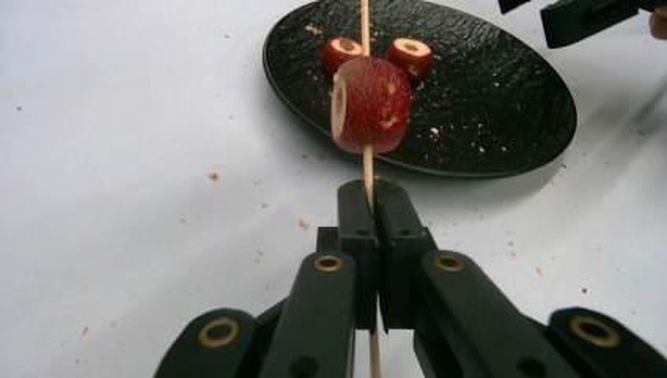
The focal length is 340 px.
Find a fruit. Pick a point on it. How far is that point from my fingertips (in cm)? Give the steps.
Where the fingertips would meet: pixel (362, 212), depth ≈ 11.4 cm
Fruit: pixel (372, 98), depth ≈ 8.3 cm
Ahead = object depth − fingertip depth = 8.3 − 11.4 = -3.1 cm
Right of the fingertips ≈ 0.0 cm
Down from the fingertips ≈ -3.0 cm
Straight-line distance = √(ahead² + right² + down²) = √((-3.1)² + 0.0² + (-3.0)²) = 4.3 cm
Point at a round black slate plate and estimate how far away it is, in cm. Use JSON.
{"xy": [491, 126], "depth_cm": 21.5}
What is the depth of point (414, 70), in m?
0.229
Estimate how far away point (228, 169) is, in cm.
18.2
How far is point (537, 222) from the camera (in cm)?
18.4
